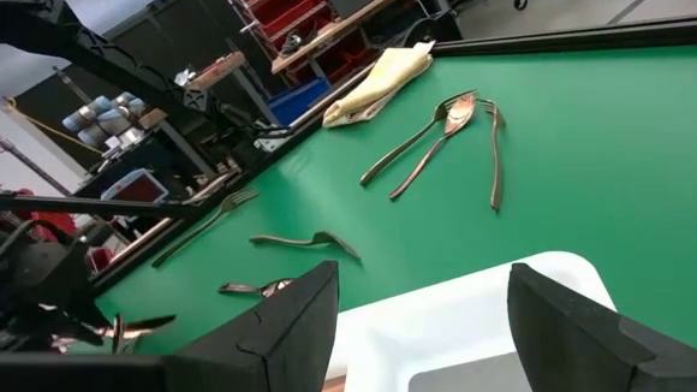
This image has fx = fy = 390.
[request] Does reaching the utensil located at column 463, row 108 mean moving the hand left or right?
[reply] right
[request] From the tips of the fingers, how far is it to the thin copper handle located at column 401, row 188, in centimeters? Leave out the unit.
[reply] 29.8
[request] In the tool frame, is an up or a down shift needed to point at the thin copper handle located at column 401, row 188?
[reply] down
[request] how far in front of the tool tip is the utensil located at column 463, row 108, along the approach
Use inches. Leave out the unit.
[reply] 14.2
